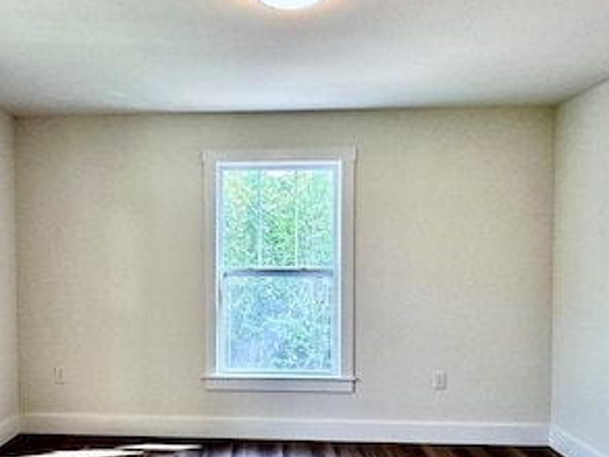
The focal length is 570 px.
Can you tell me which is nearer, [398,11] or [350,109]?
[398,11]

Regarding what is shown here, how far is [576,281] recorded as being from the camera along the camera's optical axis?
3.93 m

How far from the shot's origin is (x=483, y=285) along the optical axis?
4.18m

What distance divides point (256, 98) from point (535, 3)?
1765mm

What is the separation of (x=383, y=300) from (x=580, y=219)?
133 centimetres

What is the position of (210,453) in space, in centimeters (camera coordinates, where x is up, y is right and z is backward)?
(-152, -64, -371)

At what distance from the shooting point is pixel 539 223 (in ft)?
13.9

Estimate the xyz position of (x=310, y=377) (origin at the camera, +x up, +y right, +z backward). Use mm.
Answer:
(-1079, 21, -4098)

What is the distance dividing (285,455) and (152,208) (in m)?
1.96

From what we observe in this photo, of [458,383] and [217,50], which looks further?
[458,383]

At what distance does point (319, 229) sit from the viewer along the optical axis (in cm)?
421

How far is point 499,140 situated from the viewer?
422cm

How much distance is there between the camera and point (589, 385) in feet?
12.4

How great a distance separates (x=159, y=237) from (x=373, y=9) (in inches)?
91.4

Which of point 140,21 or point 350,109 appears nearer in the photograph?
point 140,21

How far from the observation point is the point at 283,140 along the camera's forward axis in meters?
4.16

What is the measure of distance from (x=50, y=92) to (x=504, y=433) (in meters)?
3.79

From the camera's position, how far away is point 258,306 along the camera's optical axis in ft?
13.7

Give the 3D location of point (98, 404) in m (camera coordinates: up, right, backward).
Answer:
(-1.31, -1.54, -4.01)

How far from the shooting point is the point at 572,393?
3.96 metres

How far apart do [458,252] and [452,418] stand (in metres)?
1.18
